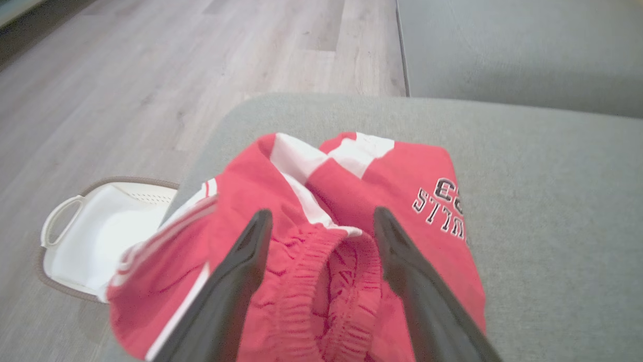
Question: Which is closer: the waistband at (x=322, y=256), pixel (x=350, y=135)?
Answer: waistband at (x=322, y=256)

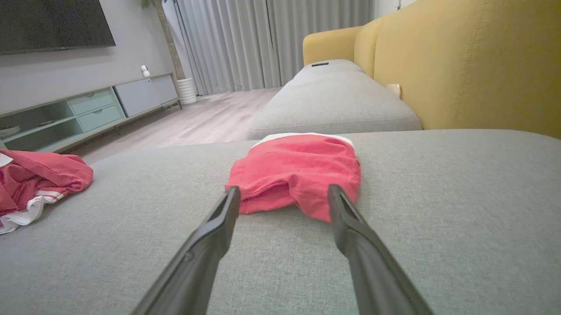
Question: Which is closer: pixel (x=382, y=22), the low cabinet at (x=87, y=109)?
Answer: pixel (x=382, y=22)

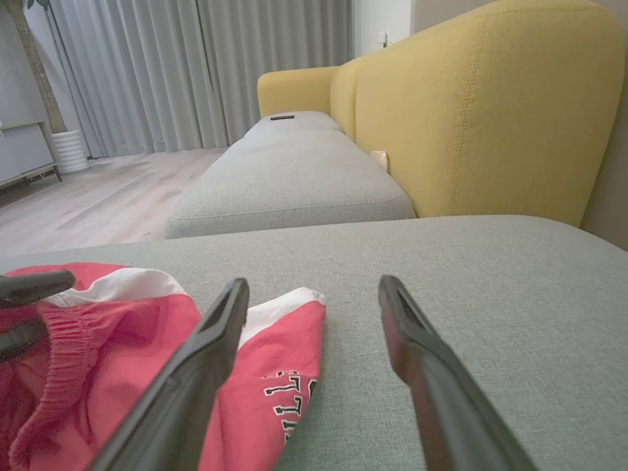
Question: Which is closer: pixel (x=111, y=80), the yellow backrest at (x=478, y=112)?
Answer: yellow backrest at (x=478, y=112)

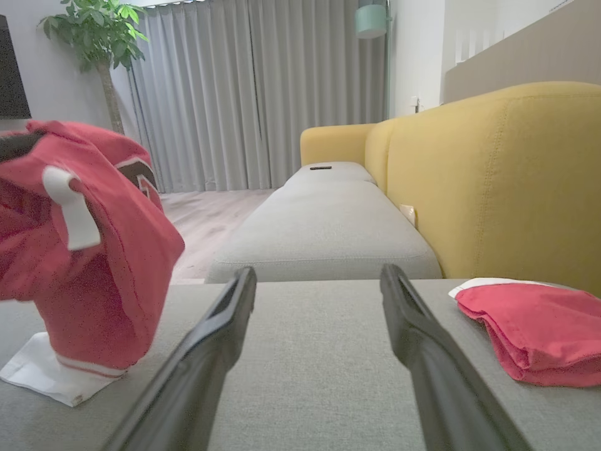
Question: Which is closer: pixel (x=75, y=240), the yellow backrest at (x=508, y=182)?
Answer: pixel (x=75, y=240)

